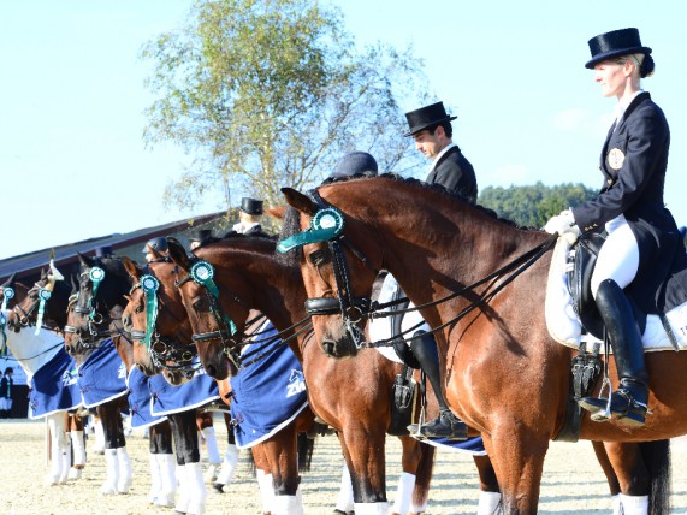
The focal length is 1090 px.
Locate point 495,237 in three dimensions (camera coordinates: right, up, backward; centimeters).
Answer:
(90, 12, -652)

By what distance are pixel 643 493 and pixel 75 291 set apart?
30.6ft

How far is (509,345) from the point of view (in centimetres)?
616

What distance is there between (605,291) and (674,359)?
567mm

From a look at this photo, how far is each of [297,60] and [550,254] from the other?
24169mm

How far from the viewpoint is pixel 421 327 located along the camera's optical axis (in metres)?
7.91

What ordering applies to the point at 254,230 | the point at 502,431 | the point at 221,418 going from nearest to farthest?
1. the point at 502,431
2. the point at 254,230
3. the point at 221,418

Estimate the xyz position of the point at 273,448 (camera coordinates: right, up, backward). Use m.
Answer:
(-0.61, -1.66, -9.52)

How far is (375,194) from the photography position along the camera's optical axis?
21.2 feet

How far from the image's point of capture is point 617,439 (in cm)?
647

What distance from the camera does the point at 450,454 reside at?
22.5 m

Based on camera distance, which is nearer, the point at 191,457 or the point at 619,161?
the point at 619,161

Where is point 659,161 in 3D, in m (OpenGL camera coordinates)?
(1.80, 0.55, -6.23)

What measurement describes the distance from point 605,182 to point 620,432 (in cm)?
146

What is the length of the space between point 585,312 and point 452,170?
7.43ft

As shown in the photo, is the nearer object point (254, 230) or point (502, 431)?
point (502, 431)

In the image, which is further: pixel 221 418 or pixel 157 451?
pixel 221 418

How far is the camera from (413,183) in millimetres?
6526

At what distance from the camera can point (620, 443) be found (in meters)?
8.02

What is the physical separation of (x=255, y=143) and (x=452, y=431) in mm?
23004

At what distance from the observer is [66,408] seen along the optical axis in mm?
15352

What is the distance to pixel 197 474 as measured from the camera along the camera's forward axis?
1179 centimetres

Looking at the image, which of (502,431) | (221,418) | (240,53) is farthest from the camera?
(221,418)
